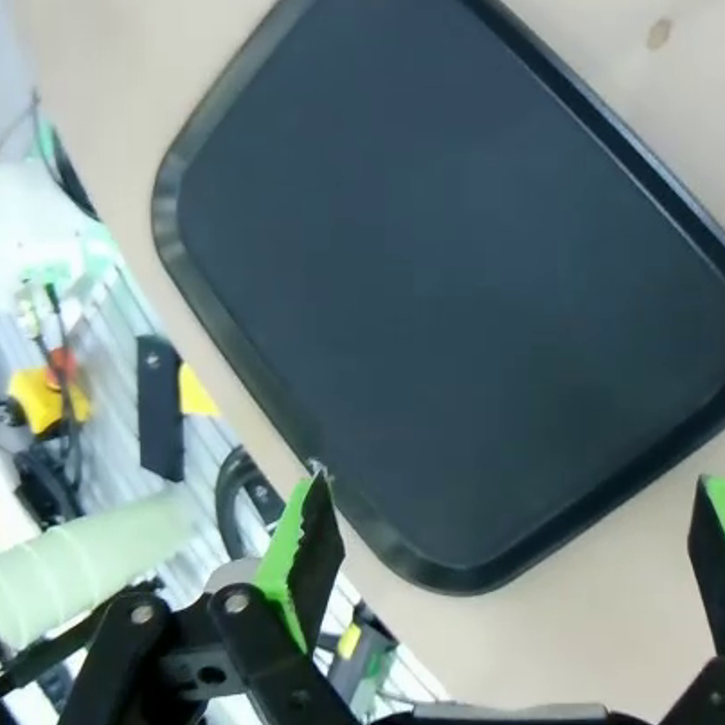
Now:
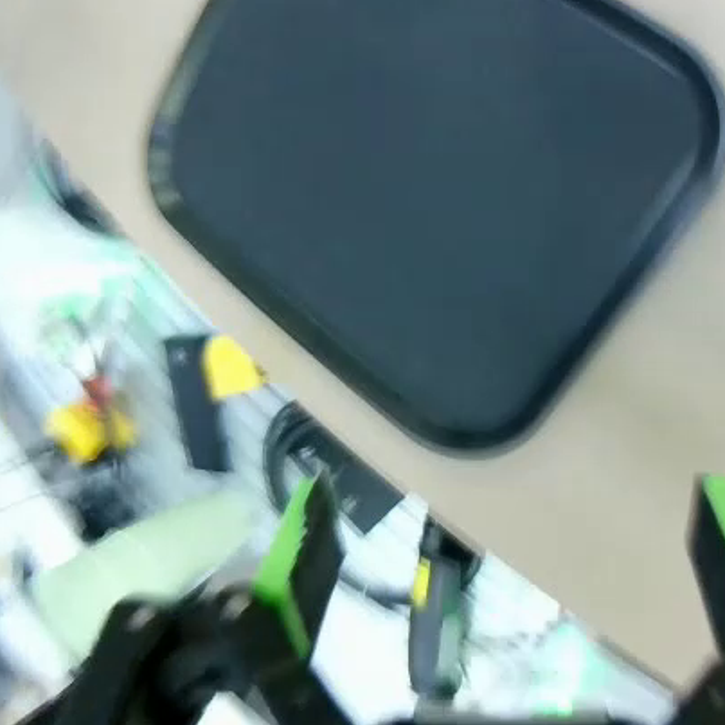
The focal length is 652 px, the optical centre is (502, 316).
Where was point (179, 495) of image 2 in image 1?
[124, 486]
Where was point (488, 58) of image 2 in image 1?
[533, 207]
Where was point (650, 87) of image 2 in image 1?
[692, 289]
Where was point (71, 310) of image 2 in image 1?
[48, 279]
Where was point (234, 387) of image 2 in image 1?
[199, 408]
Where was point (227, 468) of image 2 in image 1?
[179, 476]
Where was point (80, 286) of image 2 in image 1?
[62, 258]
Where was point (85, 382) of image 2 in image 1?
[50, 353]
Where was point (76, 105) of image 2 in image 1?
[88, 95]
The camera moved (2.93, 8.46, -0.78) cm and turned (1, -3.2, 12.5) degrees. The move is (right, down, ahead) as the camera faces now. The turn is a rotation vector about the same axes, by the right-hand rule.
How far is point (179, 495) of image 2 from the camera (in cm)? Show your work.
In image 1: (124, 486)
Lens distortion: too large to triangulate
Depth: about 68.5 cm
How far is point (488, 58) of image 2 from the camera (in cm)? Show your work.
In image 1: (533, 207)
Lens distortion: too large to triangulate
Depth: about 32.9 cm
